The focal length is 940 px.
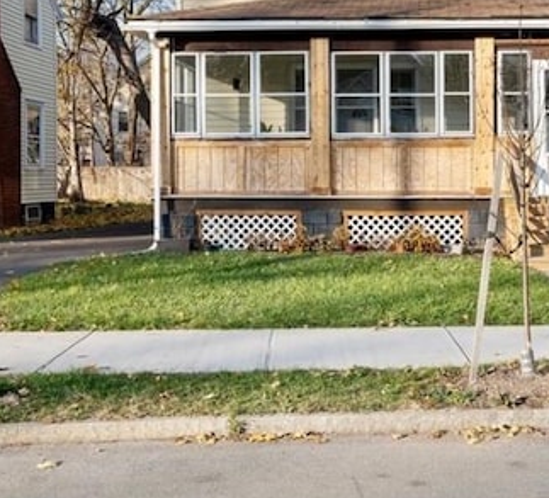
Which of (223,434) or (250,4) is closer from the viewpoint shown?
(223,434)

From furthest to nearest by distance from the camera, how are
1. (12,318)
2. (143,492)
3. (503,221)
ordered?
(503,221) → (12,318) → (143,492)

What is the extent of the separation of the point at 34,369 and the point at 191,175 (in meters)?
8.56

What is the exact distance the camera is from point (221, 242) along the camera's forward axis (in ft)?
52.9

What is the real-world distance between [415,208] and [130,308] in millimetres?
7141

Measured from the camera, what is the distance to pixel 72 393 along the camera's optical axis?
698 centimetres

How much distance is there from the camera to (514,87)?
53.7 ft

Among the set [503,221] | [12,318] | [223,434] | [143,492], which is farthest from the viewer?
[503,221]

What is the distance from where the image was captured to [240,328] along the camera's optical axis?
946 cm

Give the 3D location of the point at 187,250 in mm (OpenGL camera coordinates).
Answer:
(-1452, -29, -15822)

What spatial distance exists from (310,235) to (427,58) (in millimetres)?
3624

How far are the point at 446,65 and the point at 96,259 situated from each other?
679 centimetres

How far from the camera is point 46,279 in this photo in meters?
12.3

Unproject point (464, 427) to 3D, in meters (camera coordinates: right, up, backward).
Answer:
(1.25, -1.18, -6.61)

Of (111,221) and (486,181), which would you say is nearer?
(486,181)

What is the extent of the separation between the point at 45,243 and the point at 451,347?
443 inches

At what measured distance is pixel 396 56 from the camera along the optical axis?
1615 cm

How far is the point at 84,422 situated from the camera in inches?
254

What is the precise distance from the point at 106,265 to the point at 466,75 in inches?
280

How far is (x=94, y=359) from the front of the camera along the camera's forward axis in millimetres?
8163

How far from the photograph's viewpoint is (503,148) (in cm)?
1173

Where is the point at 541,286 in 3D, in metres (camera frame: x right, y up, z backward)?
(3.17, -0.43, -11.79)
